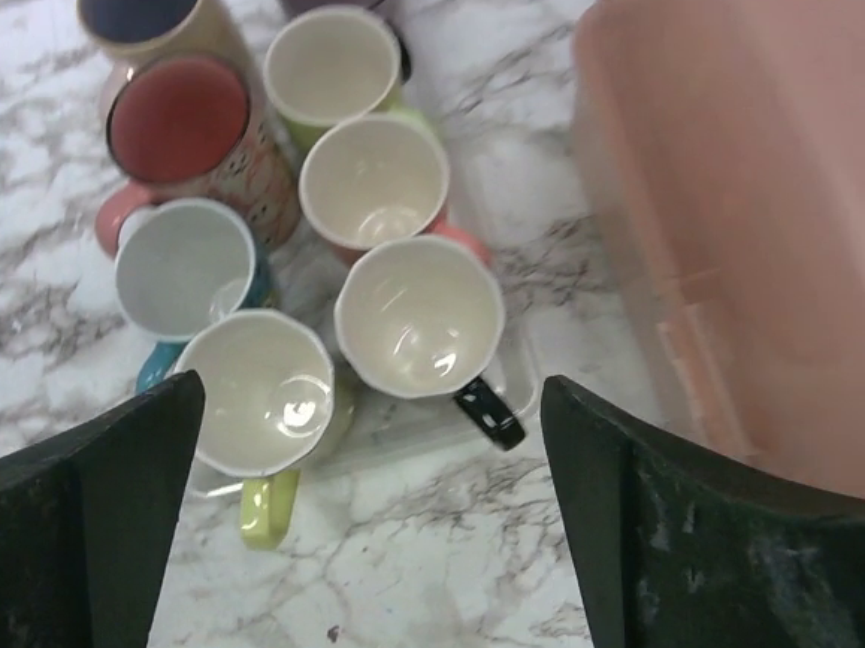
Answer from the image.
Input: how far forward must the claw go to be level with the mug at pixel 419,308
1: 130 mm
2: 71 mm
Output: 1
Input: Which side of the fingers is the pink cup at pixel 185,129 on, and how far over?
1: left: 112 mm
2: right: 112 mm
Output: 1
Input: Still short of the pink cup at pixel 185,129 after the jaws advance 500 mm straight ahead?
1: Yes
2: No
Output: 2
Input: How far is the mug at pixel 419,308 laterally from where the fingertips are?
1: left: 22 mm
2: right: 22 mm
Output: 2
